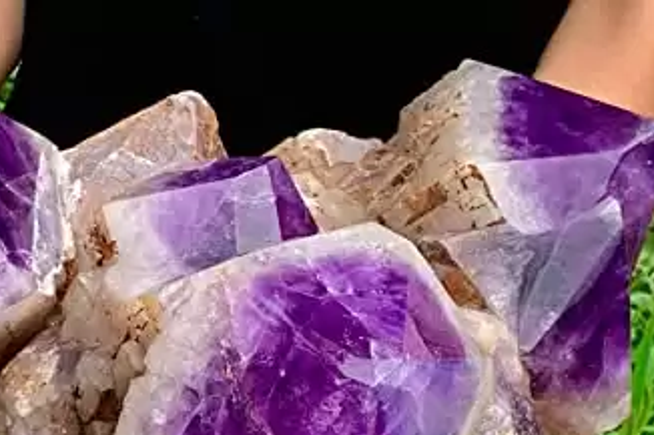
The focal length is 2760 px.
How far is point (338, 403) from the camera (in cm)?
125.5
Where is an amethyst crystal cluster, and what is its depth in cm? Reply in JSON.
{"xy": [532, 227], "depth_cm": 135.8}
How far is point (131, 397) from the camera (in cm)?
128.6
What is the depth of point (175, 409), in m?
1.271
